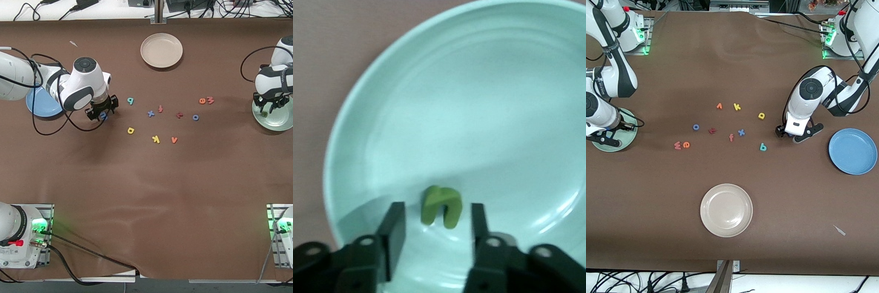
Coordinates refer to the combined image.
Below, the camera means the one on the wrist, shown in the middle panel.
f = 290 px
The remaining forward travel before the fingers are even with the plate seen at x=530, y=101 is 1 cm.
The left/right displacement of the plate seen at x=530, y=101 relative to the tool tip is 5 cm right.
